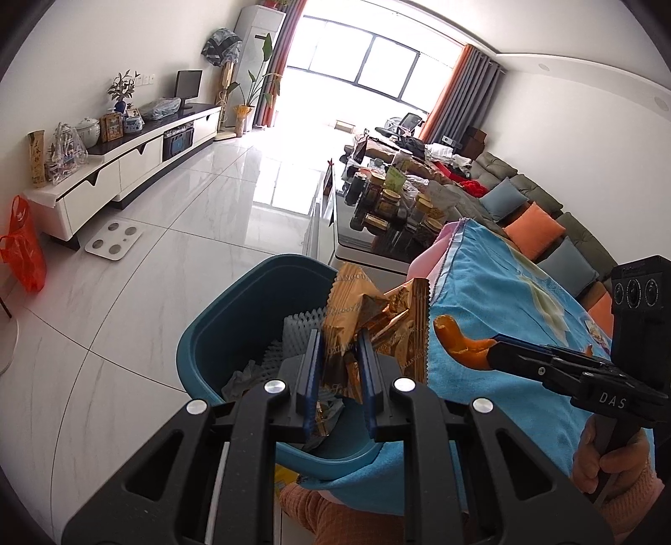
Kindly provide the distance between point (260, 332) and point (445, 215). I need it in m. Around 1.06 metres
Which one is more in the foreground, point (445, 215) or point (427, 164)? Point (445, 215)
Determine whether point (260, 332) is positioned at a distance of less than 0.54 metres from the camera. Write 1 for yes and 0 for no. 1
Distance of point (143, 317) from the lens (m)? Around 0.76 metres
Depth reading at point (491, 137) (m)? Around 2.66 metres
